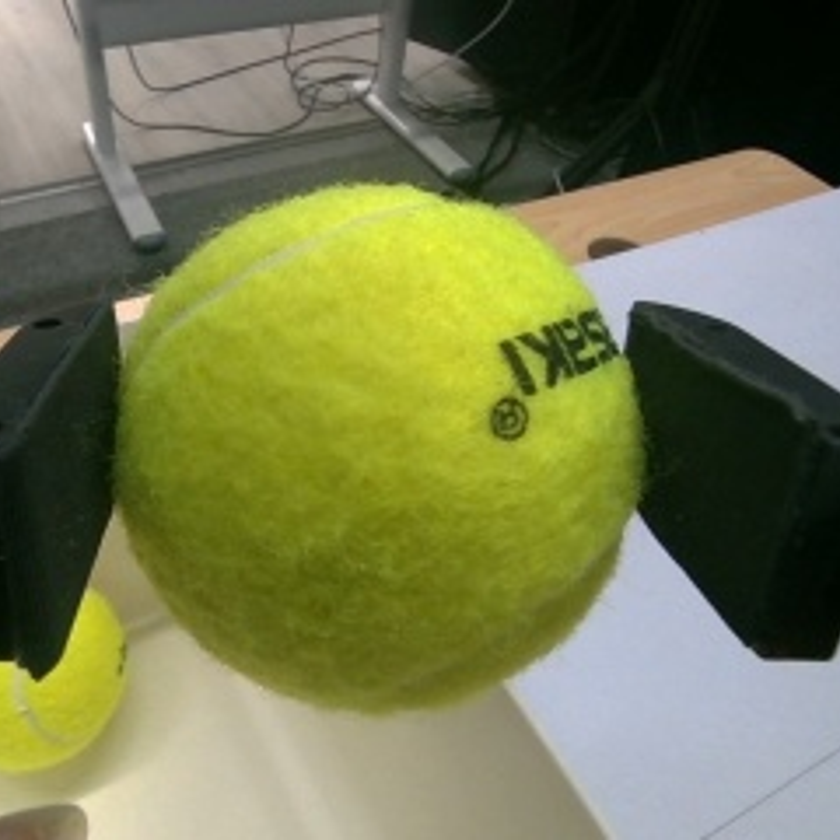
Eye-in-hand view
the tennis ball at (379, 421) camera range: 0.083 m.
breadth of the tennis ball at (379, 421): 0.068 m.
